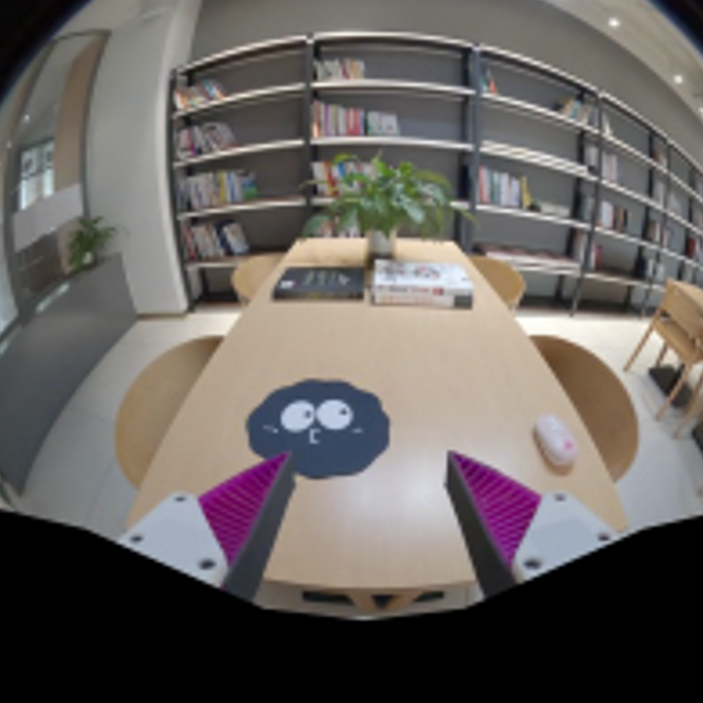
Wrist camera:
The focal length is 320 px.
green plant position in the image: x=387, y=192
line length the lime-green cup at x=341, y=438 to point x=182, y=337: Not found.
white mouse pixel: x=556, y=445
